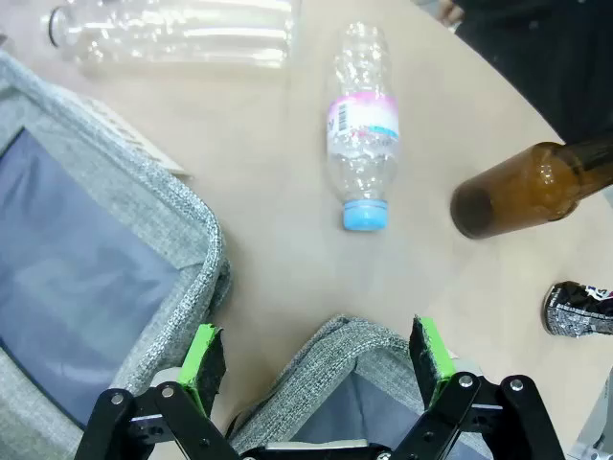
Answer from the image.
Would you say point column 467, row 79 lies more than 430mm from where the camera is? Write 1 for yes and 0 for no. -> 0
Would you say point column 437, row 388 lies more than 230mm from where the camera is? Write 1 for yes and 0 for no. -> 0
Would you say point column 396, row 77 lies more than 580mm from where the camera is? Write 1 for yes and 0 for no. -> 0
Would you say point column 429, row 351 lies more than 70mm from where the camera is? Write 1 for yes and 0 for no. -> 1
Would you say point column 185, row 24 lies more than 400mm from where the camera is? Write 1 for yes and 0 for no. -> 0
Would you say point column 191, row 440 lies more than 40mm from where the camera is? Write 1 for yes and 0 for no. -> 1
